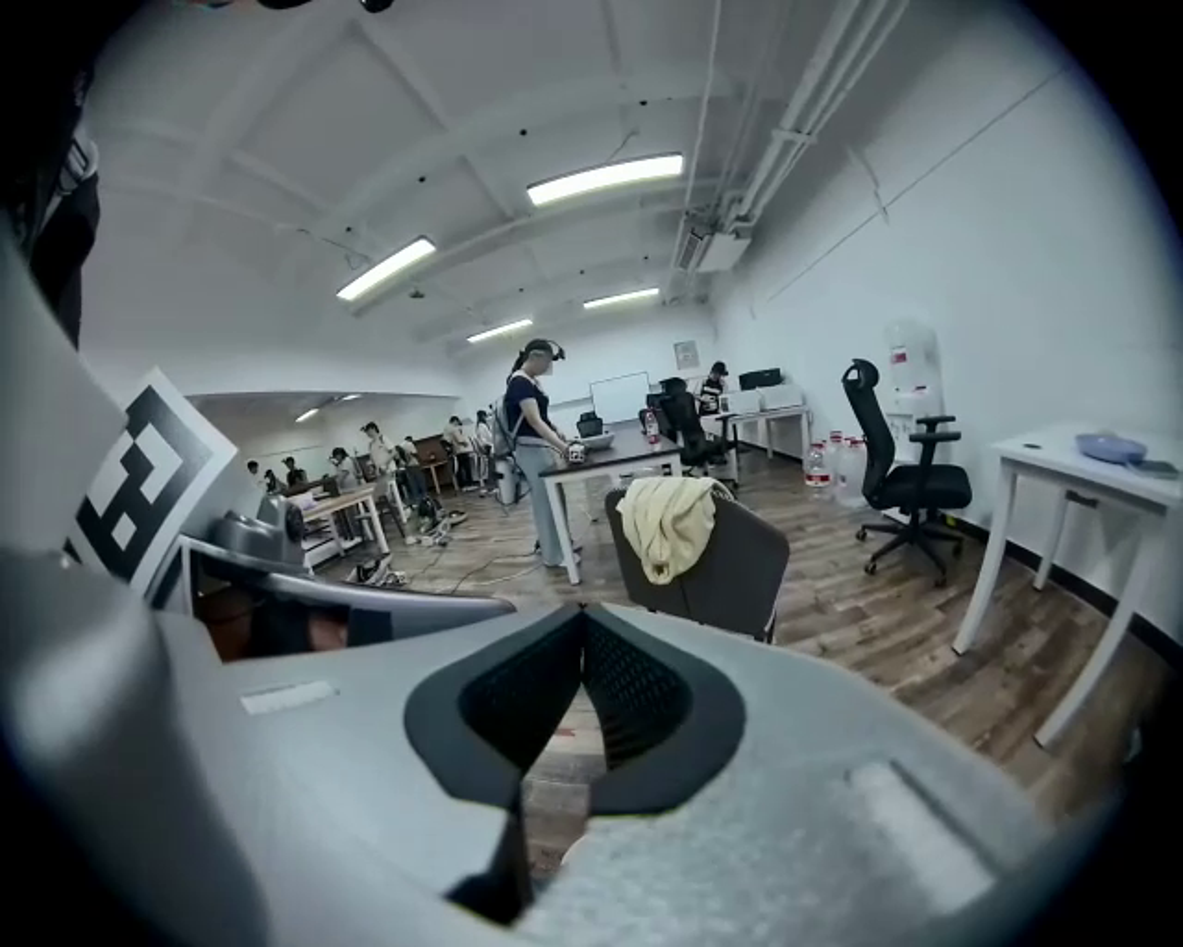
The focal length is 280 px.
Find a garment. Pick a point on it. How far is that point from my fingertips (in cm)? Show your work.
Where the fingertips would meet: at (571, 599), depth ≈ 10.7 cm
Garment: at (671, 520), depth ≈ 44.8 cm
Forward = object depth - fingertip depth = 44.8 - 10.7 = 34.1 cm
Right of the fingertips ≈ 14.5 cm
Down from the fingertips ≈ 3.5 cm
Total distance = sqrt(forward^2 + right^2 + down^2) = sqrt(34.1^2 + 14.5^2 + 3.5^2) = 37.2 cm
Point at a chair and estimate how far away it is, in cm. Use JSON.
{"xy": [734, 565], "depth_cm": 48.6}
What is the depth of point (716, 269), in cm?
326.0
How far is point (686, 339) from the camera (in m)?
5.023
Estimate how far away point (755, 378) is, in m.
3.031
